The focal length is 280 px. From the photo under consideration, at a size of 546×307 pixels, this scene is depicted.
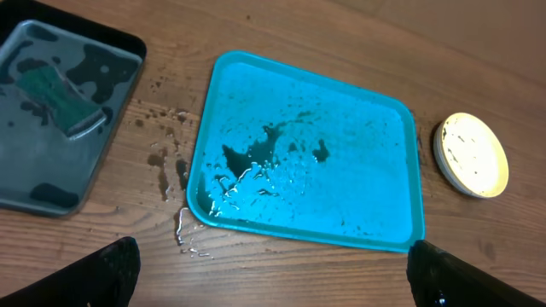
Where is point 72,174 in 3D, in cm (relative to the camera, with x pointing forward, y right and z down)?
(35.1, -25.8, 2.6)

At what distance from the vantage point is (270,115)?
47.6 cm

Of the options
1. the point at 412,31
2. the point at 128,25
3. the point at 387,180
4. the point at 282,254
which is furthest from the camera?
the point at 412,31

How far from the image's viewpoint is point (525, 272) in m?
0.551

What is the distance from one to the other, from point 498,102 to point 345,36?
1.500 feet

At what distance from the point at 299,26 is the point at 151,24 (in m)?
0.284

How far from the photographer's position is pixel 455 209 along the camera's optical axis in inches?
21.55

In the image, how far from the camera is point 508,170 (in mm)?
591

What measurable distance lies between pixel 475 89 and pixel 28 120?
0.911 m

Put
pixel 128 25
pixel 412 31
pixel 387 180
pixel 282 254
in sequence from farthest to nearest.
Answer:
pixel 412 31
pixel 387 180
pixel 128 25
pixel 282 254

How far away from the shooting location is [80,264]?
0.070 metres

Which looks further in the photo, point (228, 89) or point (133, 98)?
point (228, 89)

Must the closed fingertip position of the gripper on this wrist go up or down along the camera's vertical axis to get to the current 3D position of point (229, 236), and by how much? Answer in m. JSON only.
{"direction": "down", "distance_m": 0.084}

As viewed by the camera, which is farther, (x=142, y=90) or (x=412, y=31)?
(x=412, y=31)

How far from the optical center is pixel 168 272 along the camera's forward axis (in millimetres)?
356

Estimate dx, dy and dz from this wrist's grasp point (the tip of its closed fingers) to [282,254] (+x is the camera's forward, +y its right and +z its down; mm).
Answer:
(316, 15, 115)

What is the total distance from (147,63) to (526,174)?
2.809ft

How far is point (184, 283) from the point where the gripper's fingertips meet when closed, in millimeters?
317

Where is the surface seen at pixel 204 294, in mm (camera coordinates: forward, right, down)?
(361, -91, 184)

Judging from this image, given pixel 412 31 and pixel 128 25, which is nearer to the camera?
pixel 128 25

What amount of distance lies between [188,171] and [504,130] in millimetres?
759

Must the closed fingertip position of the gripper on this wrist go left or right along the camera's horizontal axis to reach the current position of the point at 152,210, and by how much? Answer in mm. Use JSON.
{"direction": "left", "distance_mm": 163}

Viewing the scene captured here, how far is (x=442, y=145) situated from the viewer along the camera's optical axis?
1.814 ft

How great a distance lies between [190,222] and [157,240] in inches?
1.88

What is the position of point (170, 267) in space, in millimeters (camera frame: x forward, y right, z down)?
(358, -134, 147)

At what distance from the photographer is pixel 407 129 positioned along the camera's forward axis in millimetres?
566

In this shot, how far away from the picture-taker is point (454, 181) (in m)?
0.544
